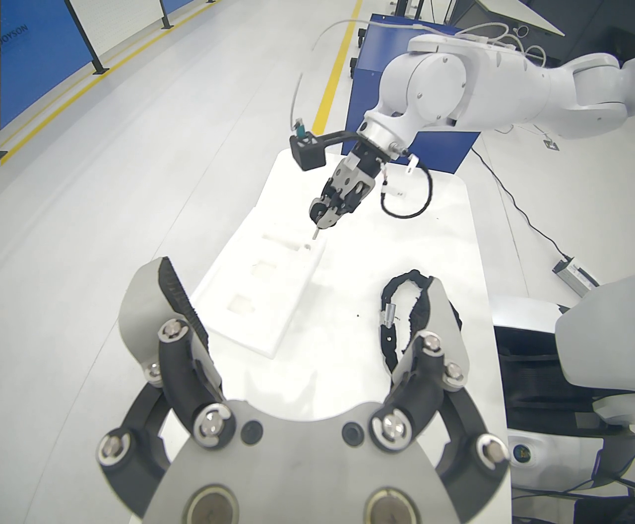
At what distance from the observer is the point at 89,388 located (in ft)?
3.018

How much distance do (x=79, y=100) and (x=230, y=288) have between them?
3069 millimetres

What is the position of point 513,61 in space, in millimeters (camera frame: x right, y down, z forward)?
(265, -259, 268)

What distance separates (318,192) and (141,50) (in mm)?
3732

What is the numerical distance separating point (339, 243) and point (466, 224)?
36.7 centimetres

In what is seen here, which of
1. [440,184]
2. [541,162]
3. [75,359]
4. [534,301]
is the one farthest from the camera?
[541,162]

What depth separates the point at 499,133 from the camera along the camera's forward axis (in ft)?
6.442

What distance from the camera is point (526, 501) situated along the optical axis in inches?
27.64

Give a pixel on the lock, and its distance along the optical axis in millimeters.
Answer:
[390,315], 464 millimeters

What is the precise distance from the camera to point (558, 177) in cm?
169.4

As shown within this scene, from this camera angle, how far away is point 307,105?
6.645 ft

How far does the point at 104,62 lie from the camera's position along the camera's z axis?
2514 millimetres

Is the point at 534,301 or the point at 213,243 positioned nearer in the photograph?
the point at 534,301

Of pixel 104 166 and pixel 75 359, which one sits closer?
pixel 75 359

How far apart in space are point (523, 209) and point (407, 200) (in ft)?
4.790

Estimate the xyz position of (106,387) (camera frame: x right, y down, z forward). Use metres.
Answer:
(-0.813, 0.499, 0.925)

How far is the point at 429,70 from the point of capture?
0.268 m

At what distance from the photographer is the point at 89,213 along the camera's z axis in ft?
4.558
